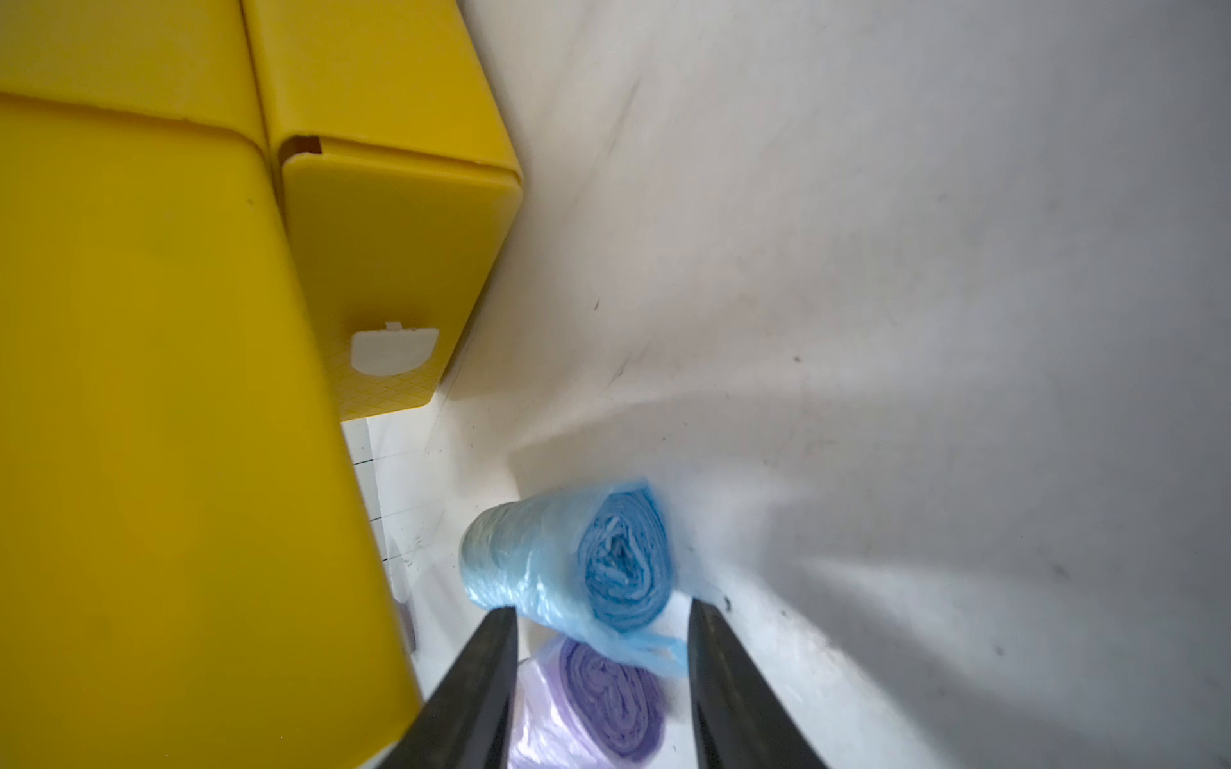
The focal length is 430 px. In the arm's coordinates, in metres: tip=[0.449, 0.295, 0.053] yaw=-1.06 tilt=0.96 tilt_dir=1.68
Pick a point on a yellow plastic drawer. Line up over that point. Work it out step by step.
Yellow plastic drawer: pixel (199, 626)
Going straight down, the gripper lands at: (701, 579)
Offset right in the picture ≈ -0.029 m
Offset up in the picture ≈ 0.013 m, ignoring height (the point only appears below the landing spot because of the viewpoint)
Picture right, in the arm's axes = (cos(yaw), sin(yaw)) = (cos(-1.06), sin(-1.06)) = (0.489, -0.872)
Picture up, in the arm's axes = (-sin(yaw), cos(yaw)) = (0.872, 0.489)
Move = offset right * picture right + offset up * picture up = -0.029 * (0.489, -0.872) + 0.013 * (0.872, 0.489) = (-0.003, 0.032) m
Target = tip + move = (0.449, 0.295) + (-0.003, 0.032) = (0.446, 0.327) m
Distance to move = sqrt((-0.003)^2 + 0.032^2) = 0.032 m
Lined up before the move (within 0.02 m)? 0.032 >= 0.02, so no
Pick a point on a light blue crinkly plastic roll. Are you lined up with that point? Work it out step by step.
Light blue crinkly plastic roll: pixel (566, 556)
Going straight down, the gripper lands at: (701, 579)
Offset right in the picture ≈ -0.019 m
Offset up in the picture ≈ 0.006 m
Picture right, in the arm's axes = (cos(yaw), sin(yaw)) = (cos(-1.06), sin(-1.06)) = (0.489, -0.872)
Picture up, in the arm's axes = (-sin(yaw), cos(yaw)) = (0.872, 0.489)
Move = offset right * picture right + offset up * picture up = -0.019 * (0.489, -0.872) + 0.006 * (0.872, 0.489) = (-0.004, 0.020) m
Target = tip + move = (0.449, 0.295) + (-0.004, 0.020) = (0.445, 0.315) m
Distance to move = sqrt((-0.004)^2 + 0.020^2) = 0.02040 m
Lined up (within 0.02 m)? 0.02040 >= 0.02, so no
